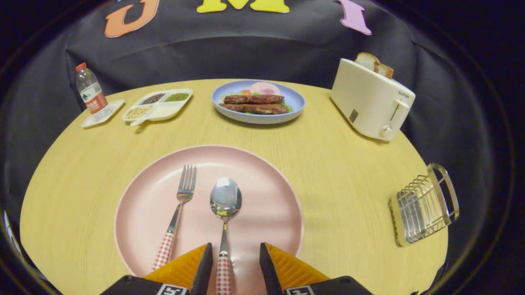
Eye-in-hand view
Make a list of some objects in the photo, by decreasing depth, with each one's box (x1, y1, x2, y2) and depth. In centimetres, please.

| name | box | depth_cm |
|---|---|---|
| blue plate | [211, 80, 305, 124] | 36.1 |
| white small tray | [122, 88, 193, 125] | 31.4 |
| grilled sausage | [223, 95, 284, 104] | 29.9 |
| grilled sausage | [220, 103, 289, 114] | 28.5 |
| silver fork | [151, 165, 197, 270] | 19.5 |

